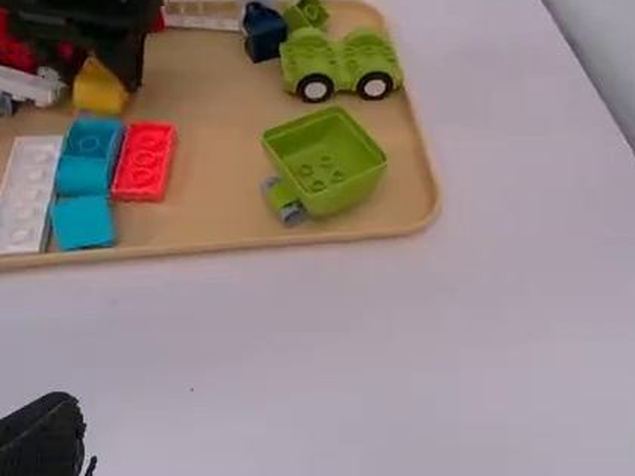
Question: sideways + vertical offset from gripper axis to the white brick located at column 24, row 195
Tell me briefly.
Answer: It's 22.2 centimetres left and 8.7 centimetres down.

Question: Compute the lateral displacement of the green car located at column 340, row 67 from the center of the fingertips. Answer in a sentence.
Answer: Laterally, the green car located at column 340, row 67 lies away from the gripper tips by 2.2 centimetres left.

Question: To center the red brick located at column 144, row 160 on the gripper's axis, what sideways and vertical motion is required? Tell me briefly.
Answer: Shift 15.5 centimetres left and 7.8 centimetres down.

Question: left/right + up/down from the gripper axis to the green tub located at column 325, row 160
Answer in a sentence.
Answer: It's 2.9 centimetres left and 7.8 centimetres down in the gripper's frame.

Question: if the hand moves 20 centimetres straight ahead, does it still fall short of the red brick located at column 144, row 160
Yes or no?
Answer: Yes.

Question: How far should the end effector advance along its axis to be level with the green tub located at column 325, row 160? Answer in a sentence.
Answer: Measured along the approach axis, the fingertips are short of the green tub located at column 325, row 160 by 31.2 centimetres.

